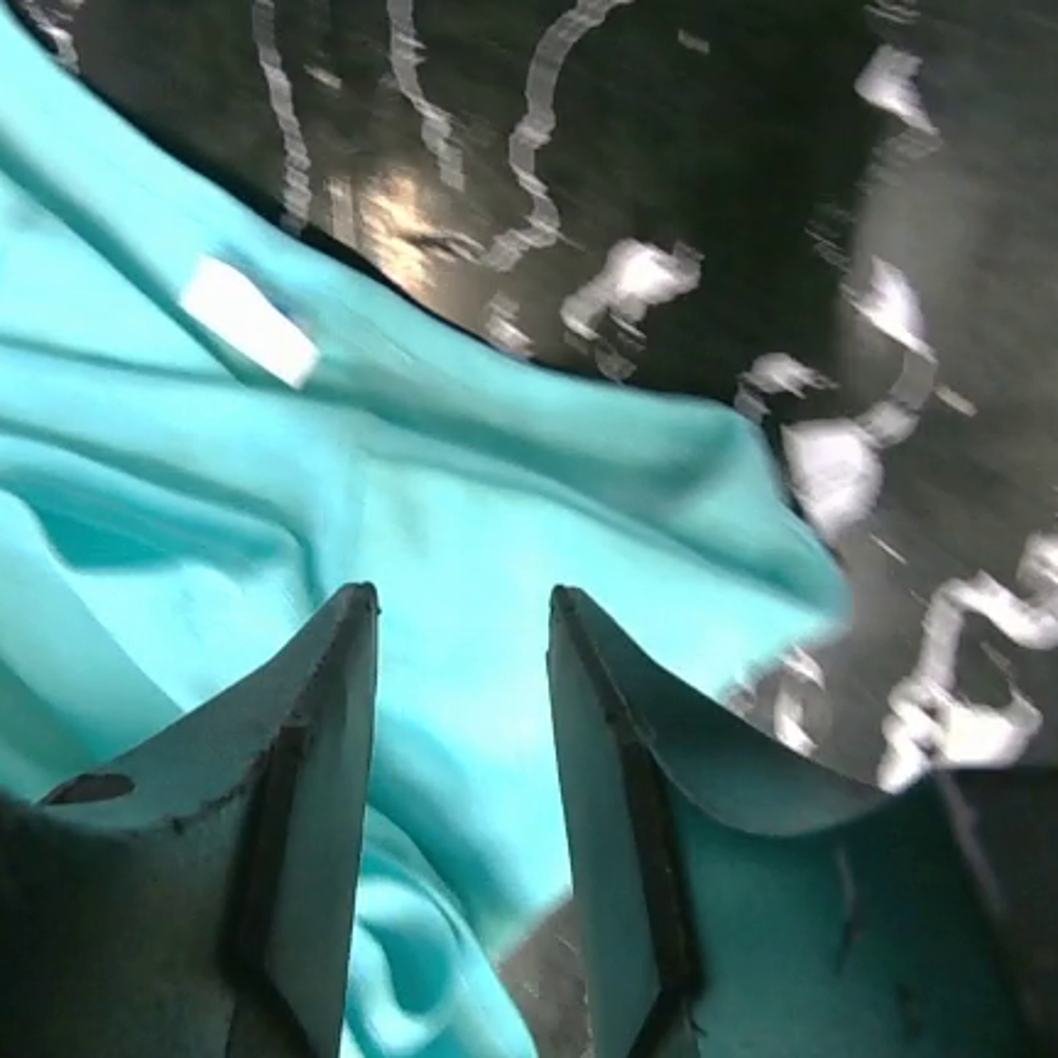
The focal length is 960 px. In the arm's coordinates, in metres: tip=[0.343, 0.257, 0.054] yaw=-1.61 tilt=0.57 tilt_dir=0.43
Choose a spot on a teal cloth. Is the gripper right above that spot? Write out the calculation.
Teal cloth: at (1, 513)
Where the gripper would land: (509, 525)
Offset right in the image ≈ -0.105 m
Offset up in the image ≈ -0.004 m
Image right, in the arm's axes = (cos(yaw), sin(yaw)) = (cos(-1.61), sin(-1.61)) = (-0.039, -0.999)
Image up, in the arm's axes = (-sin(yaw), cos(yaw)) = (0.999, -0.039)
Move = offset right · image right + offset up · image up = -0.105 · (-0.039, -0.999) + (-0.004) · (0.999, -0.039) = (0.000, 0.105) m
New position = tip + move = (0.343, 0.257) + (0.000, 0.105) = (0.343, 0.362) m
Distance to move = √(0.000² + 0.105²) = 0.105 m
Lined up (within 0.02 m)? 0.105 ≥ 0.02, so no
